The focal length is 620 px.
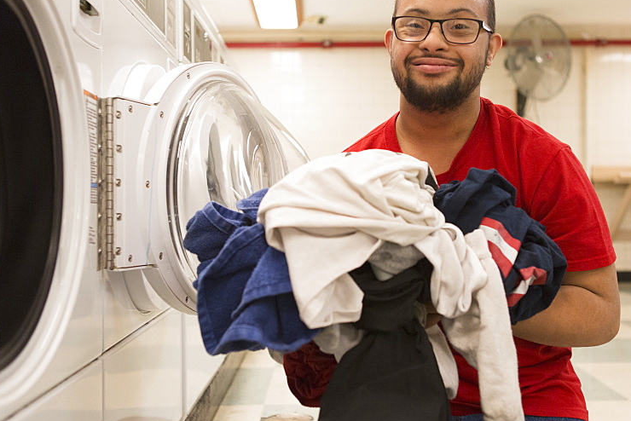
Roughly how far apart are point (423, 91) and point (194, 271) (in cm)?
59

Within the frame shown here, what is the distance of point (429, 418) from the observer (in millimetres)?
727

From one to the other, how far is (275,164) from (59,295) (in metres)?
0.89

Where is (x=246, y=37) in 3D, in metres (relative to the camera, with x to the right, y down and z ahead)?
(-0.67, -1.67, 5.97)

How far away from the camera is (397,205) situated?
0.73 m

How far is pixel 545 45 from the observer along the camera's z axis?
4541 millimetres

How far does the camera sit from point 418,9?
46.1 inches

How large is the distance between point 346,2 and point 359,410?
4.75m

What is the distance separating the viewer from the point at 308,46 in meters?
6.01

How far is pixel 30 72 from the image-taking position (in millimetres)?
888

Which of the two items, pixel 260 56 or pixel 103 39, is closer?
pixel 103 39

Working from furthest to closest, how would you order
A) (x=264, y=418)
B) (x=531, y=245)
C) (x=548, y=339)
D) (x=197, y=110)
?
1. (x=264, y=418)
2. (x=197, y=110)
3. (x=548, y=339)
4. (x=531, y=245)

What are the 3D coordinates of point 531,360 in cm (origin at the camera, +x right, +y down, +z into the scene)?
(40, 28, 114)

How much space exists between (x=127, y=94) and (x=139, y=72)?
97 mm

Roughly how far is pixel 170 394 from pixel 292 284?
42.4 inches

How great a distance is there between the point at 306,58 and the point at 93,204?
522cm

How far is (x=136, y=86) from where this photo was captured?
4.01ft

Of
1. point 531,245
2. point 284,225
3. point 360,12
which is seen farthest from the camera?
point 360,12

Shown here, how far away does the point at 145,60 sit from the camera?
1377 mm

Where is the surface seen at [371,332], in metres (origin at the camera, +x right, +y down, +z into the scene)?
(0.07, 0.16, 0.79)

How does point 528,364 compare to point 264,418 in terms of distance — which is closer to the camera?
point 528,364

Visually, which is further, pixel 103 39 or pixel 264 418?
pixel 264 418

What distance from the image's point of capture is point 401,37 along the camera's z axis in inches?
47.0
